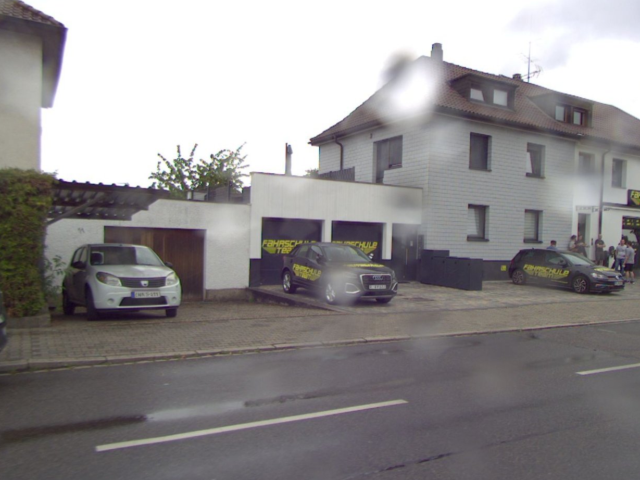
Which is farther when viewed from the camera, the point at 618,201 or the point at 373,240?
the point at 618,201

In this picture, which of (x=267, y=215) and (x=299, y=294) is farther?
(x=267, y=215)

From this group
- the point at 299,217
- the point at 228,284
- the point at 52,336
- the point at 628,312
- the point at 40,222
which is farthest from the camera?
the point at 299,217

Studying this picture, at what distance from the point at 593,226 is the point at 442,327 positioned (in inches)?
759

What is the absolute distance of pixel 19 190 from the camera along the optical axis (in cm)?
816

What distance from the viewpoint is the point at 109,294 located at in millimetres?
9231

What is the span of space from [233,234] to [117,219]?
3.52 metres

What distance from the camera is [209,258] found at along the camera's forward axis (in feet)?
52.9

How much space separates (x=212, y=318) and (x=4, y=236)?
356 centimetres

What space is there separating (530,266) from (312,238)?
8.56 meters

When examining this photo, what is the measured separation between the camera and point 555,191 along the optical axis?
2391cm

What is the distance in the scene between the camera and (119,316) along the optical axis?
913 cm

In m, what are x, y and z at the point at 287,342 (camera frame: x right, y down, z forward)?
(-0.52, 1.57, 8.13)

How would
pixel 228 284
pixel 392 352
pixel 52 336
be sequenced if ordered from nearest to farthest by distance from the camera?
pixel 52 336, pixel 228 284, pixel 392 352

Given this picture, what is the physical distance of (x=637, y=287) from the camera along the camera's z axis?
63.1 feet

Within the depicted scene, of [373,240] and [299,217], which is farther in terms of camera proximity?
[373,240]

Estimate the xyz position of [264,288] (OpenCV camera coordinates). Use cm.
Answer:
(-166, 139, 1534)

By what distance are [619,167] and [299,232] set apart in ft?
62.0

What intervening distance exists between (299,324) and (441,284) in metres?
9.40

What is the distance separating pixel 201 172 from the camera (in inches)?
1262

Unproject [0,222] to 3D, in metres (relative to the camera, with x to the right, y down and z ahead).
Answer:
(-4.90, -0.26, 7.95)

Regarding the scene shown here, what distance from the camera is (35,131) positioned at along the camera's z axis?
44.2ft

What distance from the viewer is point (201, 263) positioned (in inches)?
637
